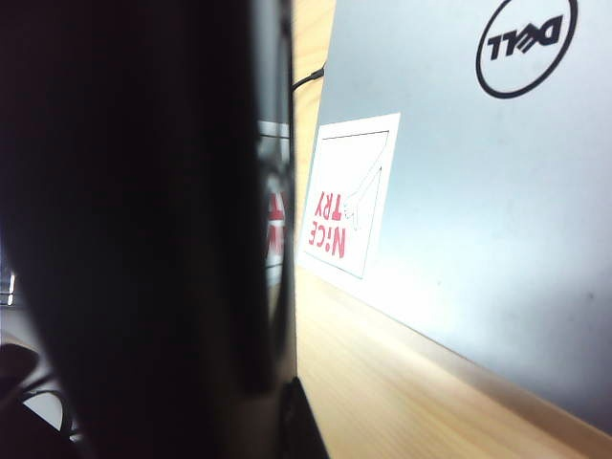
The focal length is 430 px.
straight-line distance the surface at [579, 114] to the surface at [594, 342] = 0.066 m
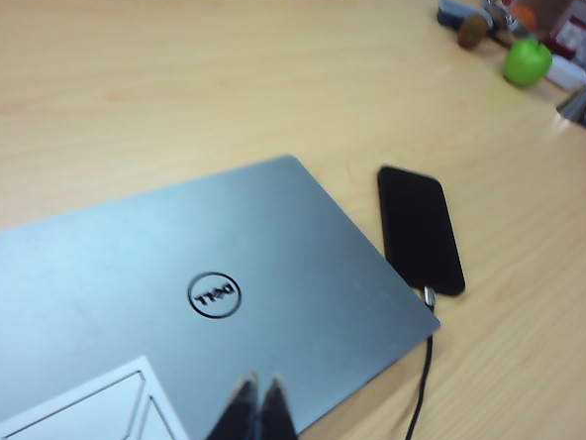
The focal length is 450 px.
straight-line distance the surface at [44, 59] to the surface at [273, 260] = 0.347 m
